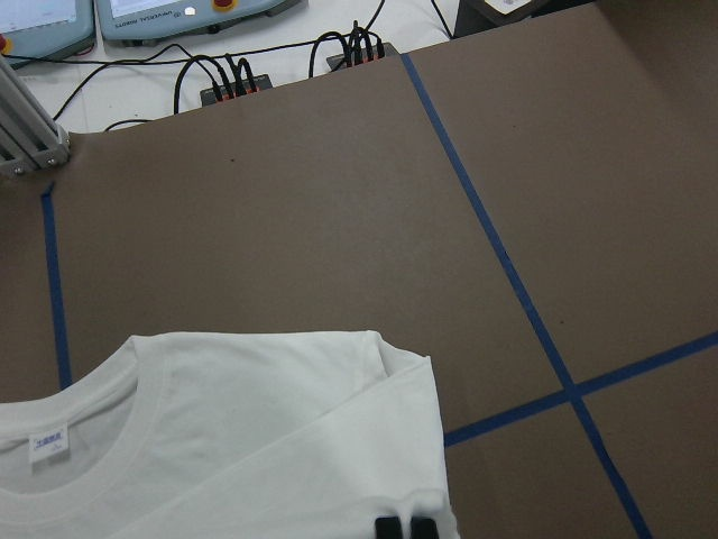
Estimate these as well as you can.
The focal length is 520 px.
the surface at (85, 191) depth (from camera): 513 mm
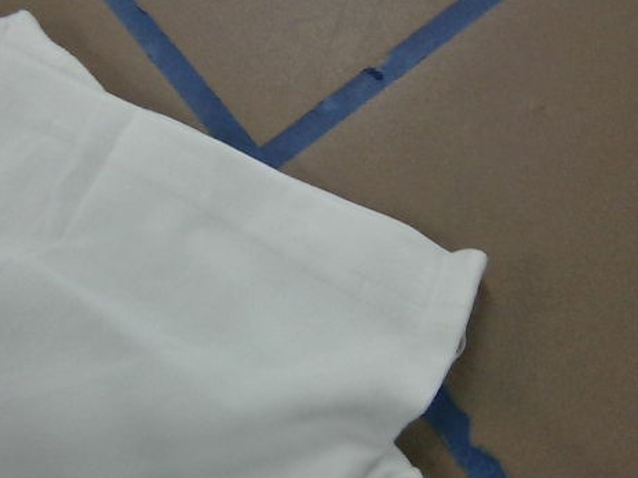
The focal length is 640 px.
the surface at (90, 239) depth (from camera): 201 mm
